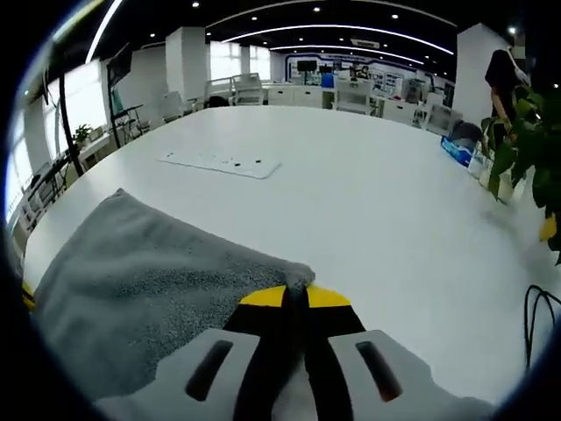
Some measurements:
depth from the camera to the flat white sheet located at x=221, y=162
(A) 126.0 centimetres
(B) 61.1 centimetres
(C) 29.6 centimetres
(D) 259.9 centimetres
(C)
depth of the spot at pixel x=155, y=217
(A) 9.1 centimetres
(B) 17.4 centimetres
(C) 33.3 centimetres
(B)
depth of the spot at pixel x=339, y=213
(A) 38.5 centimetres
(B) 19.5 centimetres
(B)
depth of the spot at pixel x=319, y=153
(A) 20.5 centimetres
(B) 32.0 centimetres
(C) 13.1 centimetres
(B)
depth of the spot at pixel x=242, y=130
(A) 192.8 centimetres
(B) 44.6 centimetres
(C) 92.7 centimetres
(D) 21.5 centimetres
(B)
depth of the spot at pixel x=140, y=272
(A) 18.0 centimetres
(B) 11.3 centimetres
(B)
